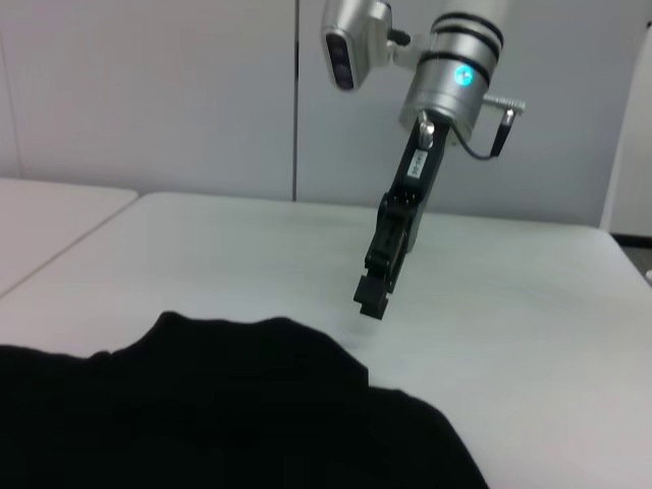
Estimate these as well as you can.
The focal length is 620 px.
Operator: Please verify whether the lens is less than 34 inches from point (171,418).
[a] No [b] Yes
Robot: b
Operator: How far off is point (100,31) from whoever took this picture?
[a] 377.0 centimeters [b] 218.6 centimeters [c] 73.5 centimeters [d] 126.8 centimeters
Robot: c
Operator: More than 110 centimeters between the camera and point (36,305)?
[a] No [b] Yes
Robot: a
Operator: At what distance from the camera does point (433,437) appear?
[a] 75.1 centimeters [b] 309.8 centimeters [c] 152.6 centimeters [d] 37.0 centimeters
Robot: d
